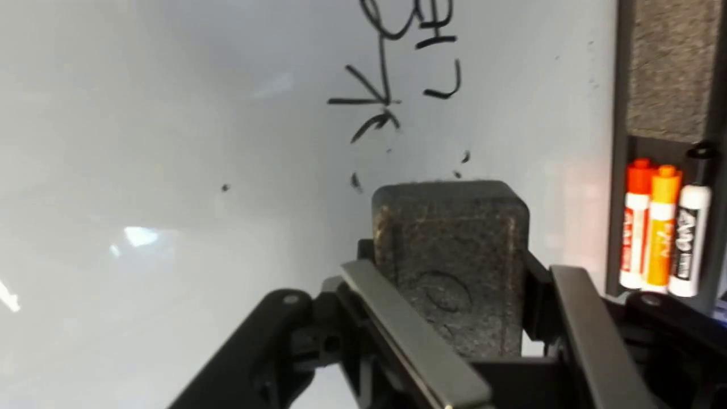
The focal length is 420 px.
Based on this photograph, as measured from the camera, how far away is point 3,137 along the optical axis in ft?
0.447

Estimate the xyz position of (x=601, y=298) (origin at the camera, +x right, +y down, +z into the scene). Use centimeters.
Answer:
(6.5, 2.5, 11.5)

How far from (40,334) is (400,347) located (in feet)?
0.483

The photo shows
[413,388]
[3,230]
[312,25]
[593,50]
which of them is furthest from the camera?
[593,50]

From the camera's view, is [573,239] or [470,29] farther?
[573,239]

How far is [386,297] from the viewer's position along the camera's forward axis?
0.364 ft

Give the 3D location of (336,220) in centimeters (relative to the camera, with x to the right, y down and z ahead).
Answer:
(-1.5, 0.7, 21.2)

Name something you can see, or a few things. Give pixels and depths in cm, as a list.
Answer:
- eraser (448, 238): 13.7 cm

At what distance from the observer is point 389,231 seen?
13.8 centimetres

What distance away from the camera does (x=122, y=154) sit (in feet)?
0.510

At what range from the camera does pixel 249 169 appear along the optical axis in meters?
0.182

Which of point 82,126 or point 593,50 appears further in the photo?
point 593,50

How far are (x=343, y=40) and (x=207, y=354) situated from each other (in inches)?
6.20

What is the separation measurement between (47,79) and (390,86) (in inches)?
5.44

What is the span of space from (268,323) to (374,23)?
5.96 inches

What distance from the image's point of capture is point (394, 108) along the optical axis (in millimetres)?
213

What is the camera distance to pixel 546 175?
29.3 centimetres

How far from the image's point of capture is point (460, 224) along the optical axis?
13.5 centimetres
